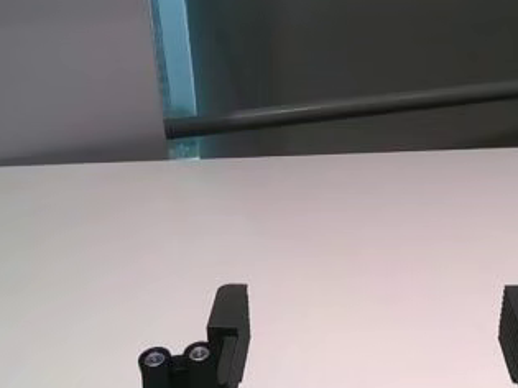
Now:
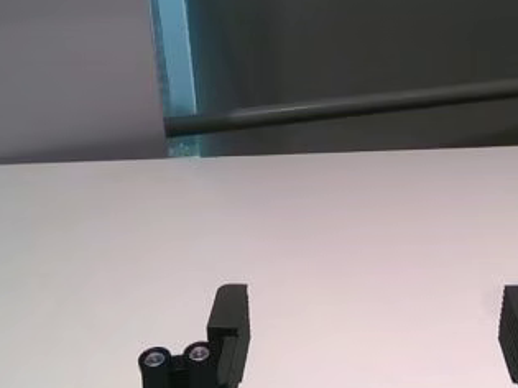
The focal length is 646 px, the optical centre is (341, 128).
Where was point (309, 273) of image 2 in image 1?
[333, 287]
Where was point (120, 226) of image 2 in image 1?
[135, 235]
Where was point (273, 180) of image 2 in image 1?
[290, 188]
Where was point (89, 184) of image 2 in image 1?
[101, 192]
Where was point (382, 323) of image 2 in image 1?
[412, 340]
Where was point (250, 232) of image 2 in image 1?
[270, 243]
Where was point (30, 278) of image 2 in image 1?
[44, 290]
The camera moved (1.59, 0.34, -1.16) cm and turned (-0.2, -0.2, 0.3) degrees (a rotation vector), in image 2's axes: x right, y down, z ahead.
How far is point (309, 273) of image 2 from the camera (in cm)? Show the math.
Same point in image 1: (333, 287)
Lens distortion: small
Without the rotation = (333, 287) rotated by (0.2, 0.2, -0.3) degrees = (336, 285)
Disparity in x = 336 − 309 = 27 px
Pixels from centre = 336 − 341 = -5 px
Depth = (focal length × move right − pixels from centre × move ahead) / disparity = (646 × 1.59 − (-5) × (-1.16)) / 27 = (1027.14 − 5.8) / 27 = 1021.34 / 27 = 37.8 cm
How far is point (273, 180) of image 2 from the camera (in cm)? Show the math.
Same point in image 1: (290, 188)
Lens distortion: small
Without the rotation = (290, 188) rotated by (0.2, 0.2, -0.3) degrees = (293, 186)
Disparity in x = 293 − 273 = 20 px
Pixels from centre = 293 − 341 = -48 px
Depth = (focal length × move right − pixels from centre × move ahead) / disparity = (646 × 1.59 − (-48) × (-1.16)) / 20 = (1027.14 − 55.68) / 20 = 971.46 / 20 = 48.6 cm
